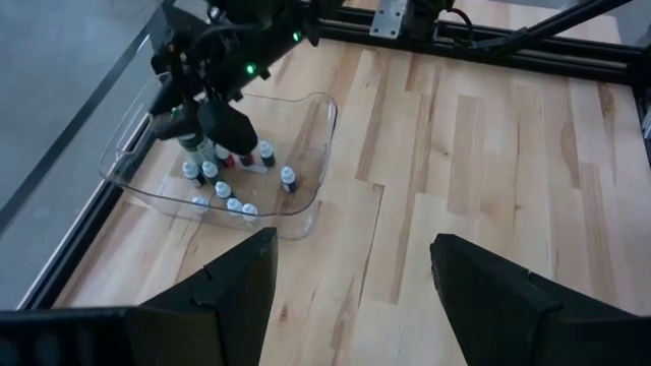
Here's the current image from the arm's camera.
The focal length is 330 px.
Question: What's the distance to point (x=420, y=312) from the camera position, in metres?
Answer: Point (x=420, y=312) sits about 0.385 m away.

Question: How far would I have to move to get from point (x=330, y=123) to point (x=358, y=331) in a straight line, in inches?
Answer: Best guess: 11.9 in.

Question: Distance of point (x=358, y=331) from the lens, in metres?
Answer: Maybe 0.377 m.

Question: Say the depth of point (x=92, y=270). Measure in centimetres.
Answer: The camera is 41.6 cm from point (x=92, y=270).

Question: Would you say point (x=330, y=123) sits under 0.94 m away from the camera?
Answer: Yes.

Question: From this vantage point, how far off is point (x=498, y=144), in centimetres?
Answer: Point (x=498, y=144) sits about 49.1 cm away.

